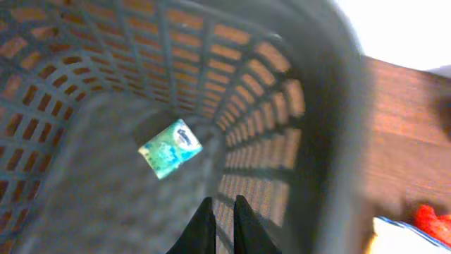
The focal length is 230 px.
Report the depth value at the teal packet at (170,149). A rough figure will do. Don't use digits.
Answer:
thirty-one centimetres
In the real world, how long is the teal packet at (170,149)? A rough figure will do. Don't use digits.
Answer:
seven centimetres
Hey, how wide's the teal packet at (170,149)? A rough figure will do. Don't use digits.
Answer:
five centimetres
